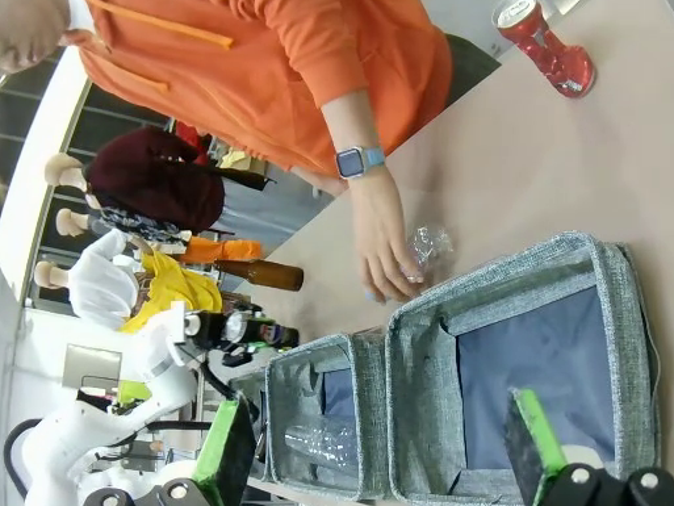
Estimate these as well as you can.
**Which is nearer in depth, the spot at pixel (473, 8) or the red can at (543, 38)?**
red can at (543, 38)

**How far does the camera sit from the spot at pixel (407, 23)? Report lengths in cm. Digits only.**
70.7

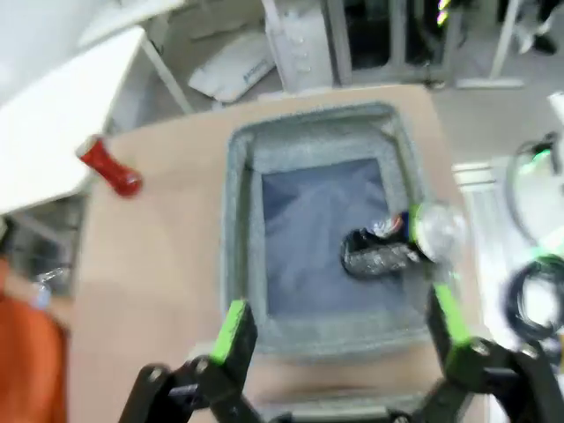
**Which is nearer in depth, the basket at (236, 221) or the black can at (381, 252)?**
black can

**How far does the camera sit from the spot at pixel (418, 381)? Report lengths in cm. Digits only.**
30.4

